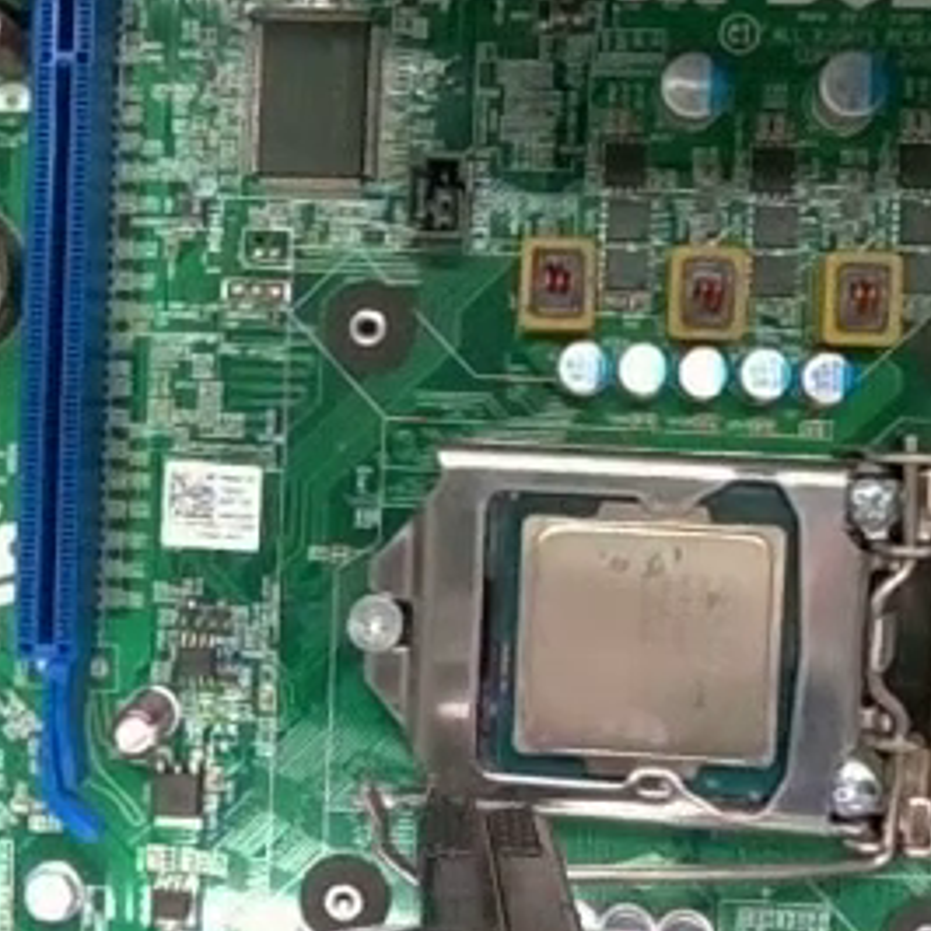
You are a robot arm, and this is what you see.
Q: Quick one: depth of the cpu? In cm, please. No need to be exact.
A: around 17 cm
Q: In three-dimensional space, how far apart are the cpu at (656, 638) and the green motherboard at (362, 306)? In cm, please. No need to be exact.
A: around 6 cm
Q: I'm wondering whether the cpu is less wide than 2 cm.
A: no
